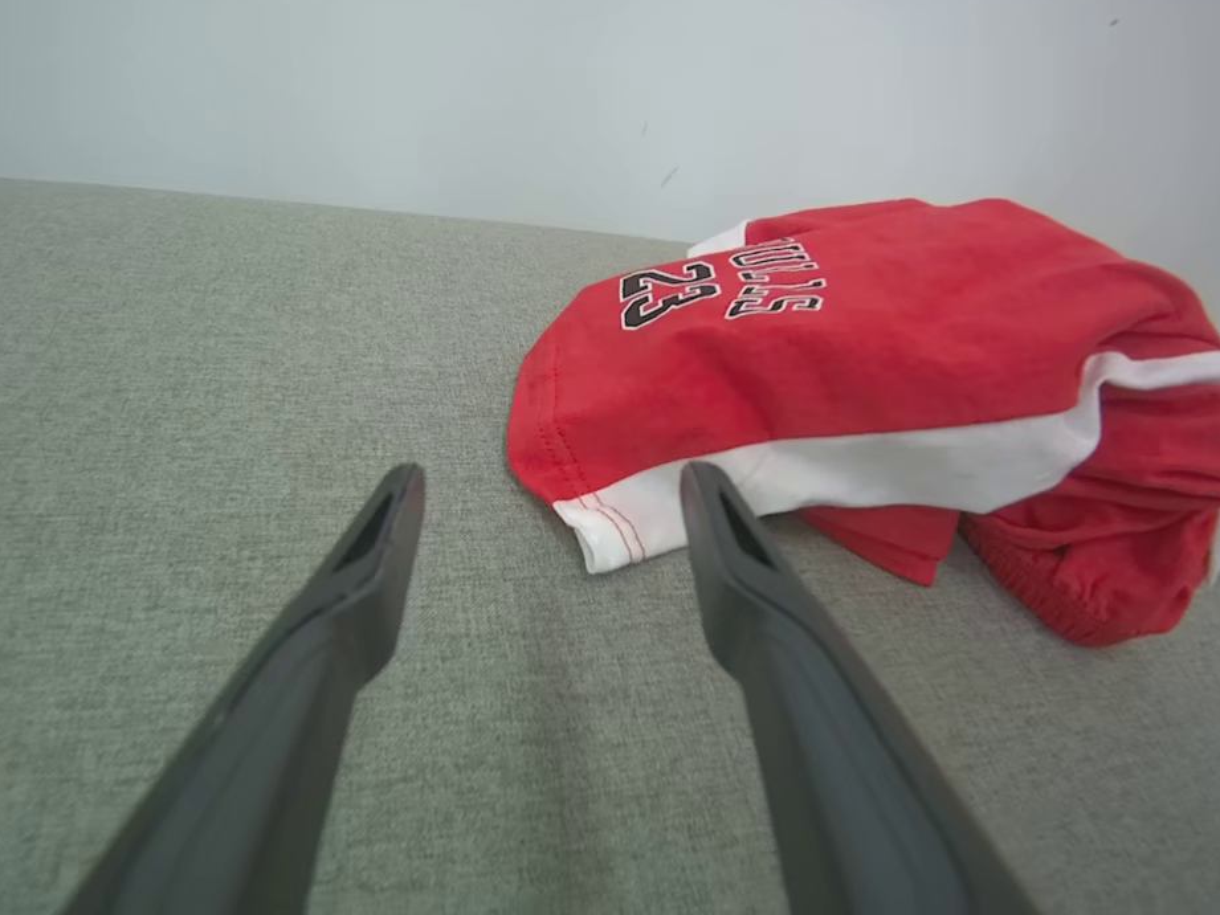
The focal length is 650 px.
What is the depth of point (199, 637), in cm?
14.0
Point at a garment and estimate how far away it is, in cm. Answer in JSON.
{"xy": [894, 354], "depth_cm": 16.2}
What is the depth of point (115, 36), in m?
0.415
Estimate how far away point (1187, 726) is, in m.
0.179
